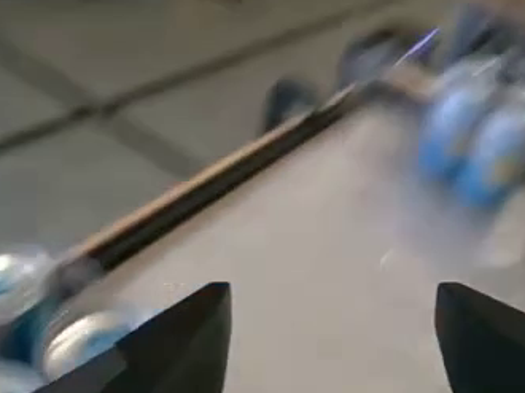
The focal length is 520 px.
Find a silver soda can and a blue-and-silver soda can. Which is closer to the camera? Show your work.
Silver soda can: pixel (85, 333), depth ≈ 30.8 cm
Blue-and-silver soda can: pixel (466, 88), depth ≈ 61.0 cm
Depths: 30.8 < 61.0
Closer: silver soda can
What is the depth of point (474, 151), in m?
0.623
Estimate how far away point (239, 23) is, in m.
2.988
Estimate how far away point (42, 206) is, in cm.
166.8
